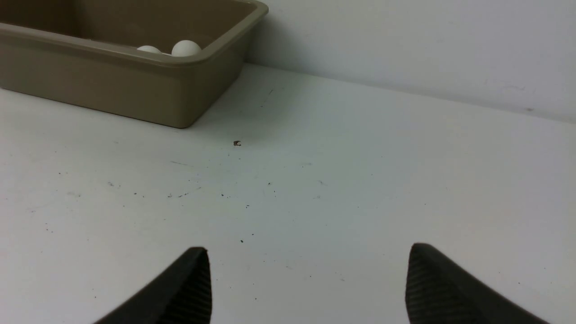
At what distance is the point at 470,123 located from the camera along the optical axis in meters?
0.512

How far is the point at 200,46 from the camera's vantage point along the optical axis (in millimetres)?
583

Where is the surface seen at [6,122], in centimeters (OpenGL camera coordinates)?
(-31.0, 5.0, -43.7)

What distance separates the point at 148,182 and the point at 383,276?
22.4cm

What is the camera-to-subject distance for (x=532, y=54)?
519 mm

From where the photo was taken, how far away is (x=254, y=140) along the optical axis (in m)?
0.447

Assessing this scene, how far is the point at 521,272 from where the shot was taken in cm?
32.6

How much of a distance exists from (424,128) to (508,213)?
15.3cm

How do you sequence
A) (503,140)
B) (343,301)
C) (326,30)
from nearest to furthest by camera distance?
(343,301) < (503,140) < (326,30)

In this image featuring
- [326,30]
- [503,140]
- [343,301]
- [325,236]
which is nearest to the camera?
[343,301]

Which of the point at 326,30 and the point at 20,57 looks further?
the point at 326,30

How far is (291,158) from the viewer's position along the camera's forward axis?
42.5 centimetres

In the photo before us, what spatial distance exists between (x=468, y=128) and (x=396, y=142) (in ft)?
0.354

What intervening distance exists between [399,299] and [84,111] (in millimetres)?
392

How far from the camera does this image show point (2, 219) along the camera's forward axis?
0.328 metres

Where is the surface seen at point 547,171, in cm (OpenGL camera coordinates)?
(27.1, -0.2, -44.3)

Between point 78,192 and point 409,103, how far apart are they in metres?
0.403

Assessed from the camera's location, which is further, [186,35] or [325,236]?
[186,35]

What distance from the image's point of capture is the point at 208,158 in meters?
0.414

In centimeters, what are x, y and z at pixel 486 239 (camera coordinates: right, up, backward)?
(16.3, -6.0, -35.3)

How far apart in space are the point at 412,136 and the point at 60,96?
0.403 m

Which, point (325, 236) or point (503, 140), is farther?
point (503, 140)

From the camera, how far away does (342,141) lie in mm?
458
